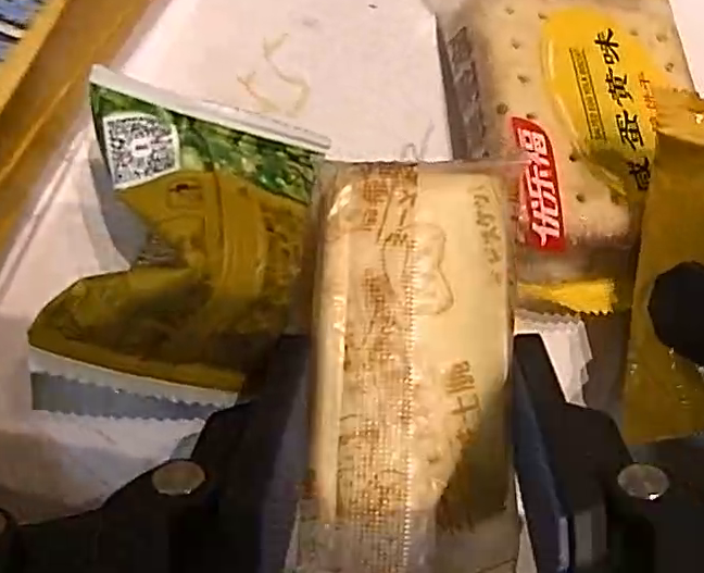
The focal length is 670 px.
Query: I need to know: is the surface at x=336, y=257 over 6 centimetres from the camera?
Result: Yep
Query: Give me the depth of the surface at x=668, y=29.
Result: Approx. 16.1 centimetres
Query: Give the 3D distance separating the surface at x=413, y=419 and the surface at x=550, y=252.
Result: Approx. 4.9 centimetres
Query: Does the gap between the lens and the surface at x=90, y=555 exceed 3 centimetres?
Result: Yep
Query: Tell me the distance between the surface at x=668, y=29 and the surface at x=336, y=257.
Result: Approx. 11.9 centimetres
Query: How far does the surface at x=636, y=200 lie from the point of view of this shot?
Result: Approx. 14.1 centimetres
Query: how far is it the surface at x=90, y=555 to the surface at x=636, y=200
Result: Approx. 12.9 centimetres
